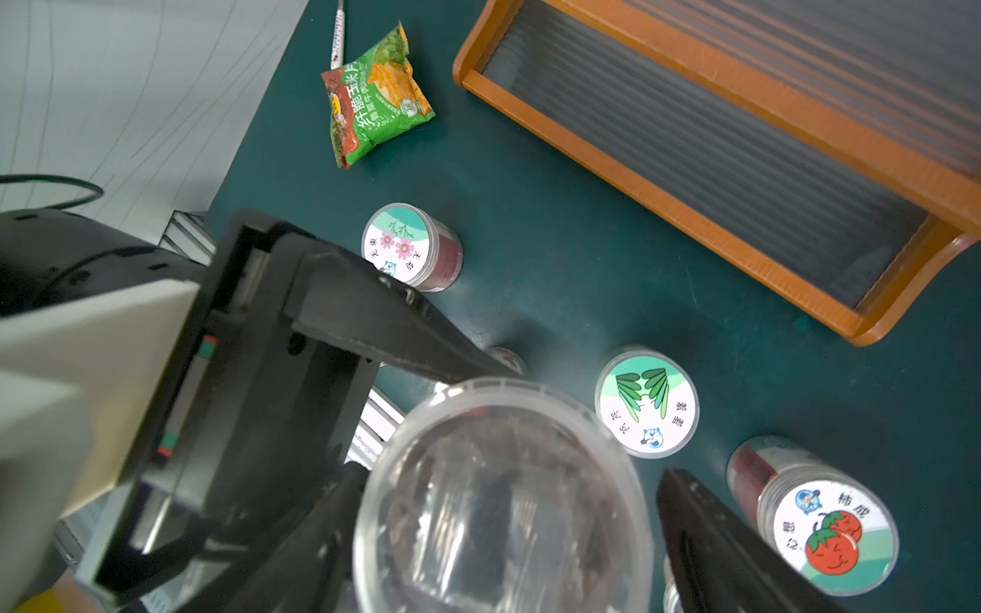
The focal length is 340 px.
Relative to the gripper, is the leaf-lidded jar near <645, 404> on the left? No
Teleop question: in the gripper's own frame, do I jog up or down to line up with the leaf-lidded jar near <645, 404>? Down
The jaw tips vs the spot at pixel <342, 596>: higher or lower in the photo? Higher
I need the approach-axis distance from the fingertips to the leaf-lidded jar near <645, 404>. Approx. 164 millimetres
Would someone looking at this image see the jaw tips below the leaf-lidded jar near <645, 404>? Yes
